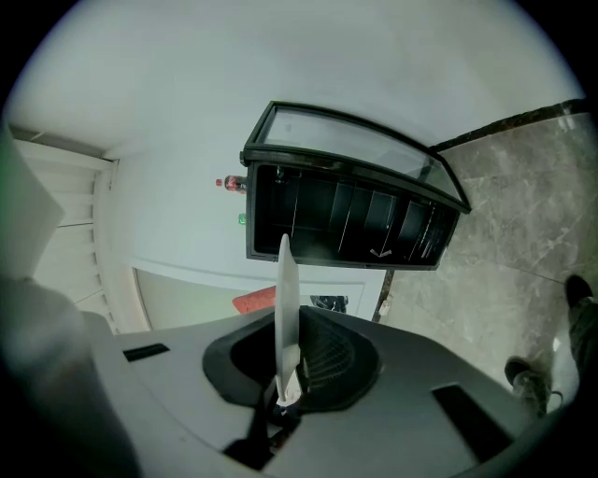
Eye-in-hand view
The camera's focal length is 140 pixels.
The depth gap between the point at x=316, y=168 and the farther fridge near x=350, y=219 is 0.405 m.
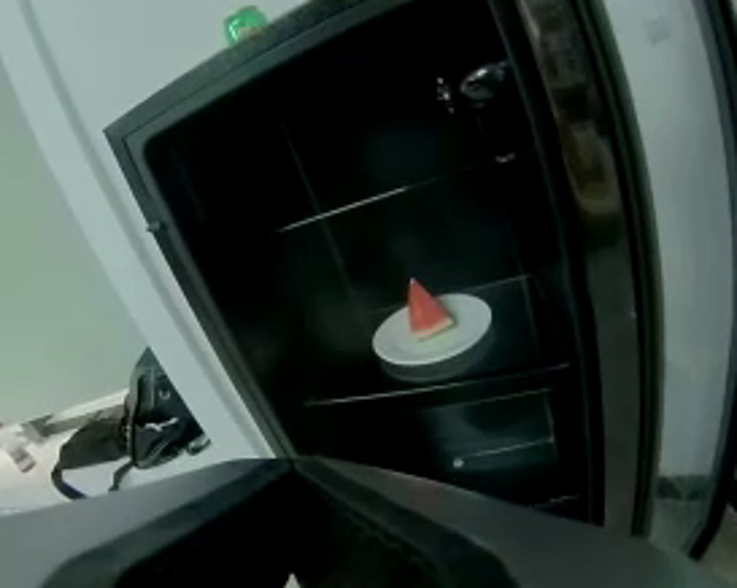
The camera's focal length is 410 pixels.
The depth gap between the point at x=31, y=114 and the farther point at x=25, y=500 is 0.419 m.
